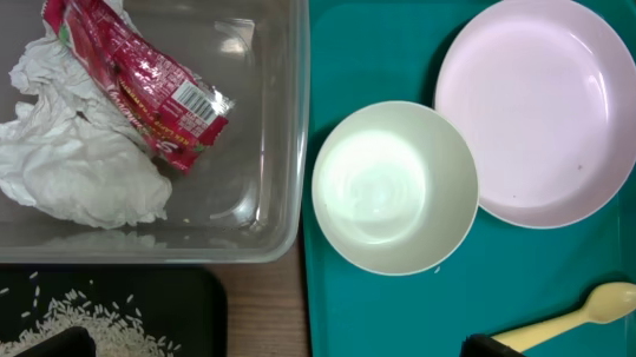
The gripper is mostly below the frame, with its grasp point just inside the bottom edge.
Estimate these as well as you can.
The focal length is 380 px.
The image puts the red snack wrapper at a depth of 10.3 inches.
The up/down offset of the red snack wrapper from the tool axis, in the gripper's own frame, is 0.9 inches up.
